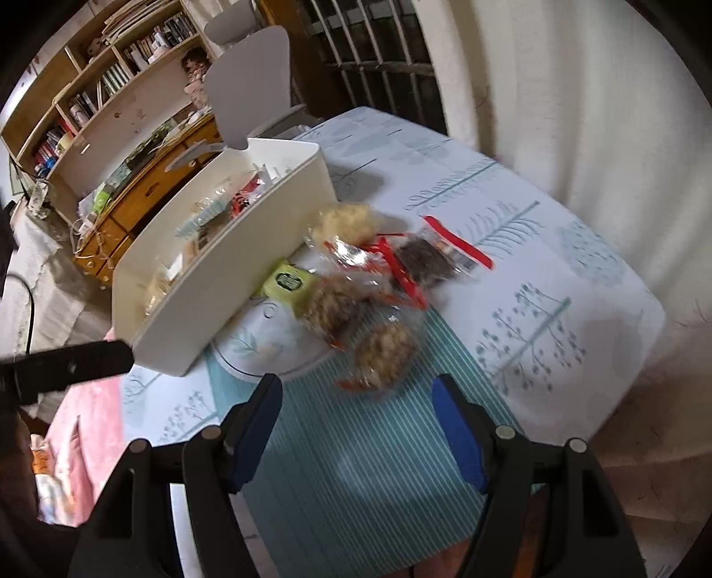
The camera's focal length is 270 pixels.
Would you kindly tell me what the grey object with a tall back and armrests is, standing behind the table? A grey office chair
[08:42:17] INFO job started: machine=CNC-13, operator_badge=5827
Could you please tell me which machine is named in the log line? The machine named in the log line is CNC-13.
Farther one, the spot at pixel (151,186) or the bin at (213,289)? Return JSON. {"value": "spot at pixel (151,186)"}
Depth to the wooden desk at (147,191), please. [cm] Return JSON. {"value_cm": 88.7}
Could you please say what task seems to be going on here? The gripper seems to be moving small wrapped packets between the table and the white bin.
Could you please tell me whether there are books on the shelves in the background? Yes, there are books on the shelves.
